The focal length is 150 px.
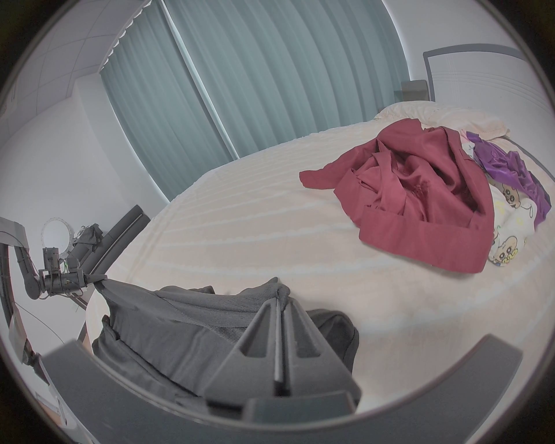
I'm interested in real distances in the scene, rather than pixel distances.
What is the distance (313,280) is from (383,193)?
0.15 meters

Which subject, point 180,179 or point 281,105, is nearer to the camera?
point 281,105

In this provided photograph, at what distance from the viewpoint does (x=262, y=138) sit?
4.432 feet

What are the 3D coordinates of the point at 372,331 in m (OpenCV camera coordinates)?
(0.095, 0.109, 0.112)

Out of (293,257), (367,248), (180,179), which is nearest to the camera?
(367,248)

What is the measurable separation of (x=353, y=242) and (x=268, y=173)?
1.495 feet

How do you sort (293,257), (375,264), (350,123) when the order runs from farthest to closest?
1. (350,123)
2. (293,257)
3. (375,264)

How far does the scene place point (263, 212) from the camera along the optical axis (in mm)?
353

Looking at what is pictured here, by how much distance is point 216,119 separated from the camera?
127.5 centimetres

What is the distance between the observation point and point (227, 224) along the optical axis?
0.38m

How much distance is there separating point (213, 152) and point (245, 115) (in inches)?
22.16

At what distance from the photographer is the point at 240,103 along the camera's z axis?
3.763 feet

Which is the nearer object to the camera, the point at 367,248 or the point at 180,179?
the point at 367,248

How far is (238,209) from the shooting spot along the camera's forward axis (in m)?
0.42

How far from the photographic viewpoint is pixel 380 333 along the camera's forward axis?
108 millimetres

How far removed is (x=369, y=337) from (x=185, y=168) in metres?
2.20

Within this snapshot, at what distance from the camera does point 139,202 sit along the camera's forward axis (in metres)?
1.72

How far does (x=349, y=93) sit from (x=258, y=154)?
3.147ft

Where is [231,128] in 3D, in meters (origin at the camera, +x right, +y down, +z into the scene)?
(-0.460, -0.941, 1.326)

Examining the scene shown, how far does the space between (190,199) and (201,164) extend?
112.9cm

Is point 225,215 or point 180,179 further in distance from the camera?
point 180,179

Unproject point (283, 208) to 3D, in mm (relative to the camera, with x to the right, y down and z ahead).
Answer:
(15, -30, 336)

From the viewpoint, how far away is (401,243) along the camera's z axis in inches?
5.24
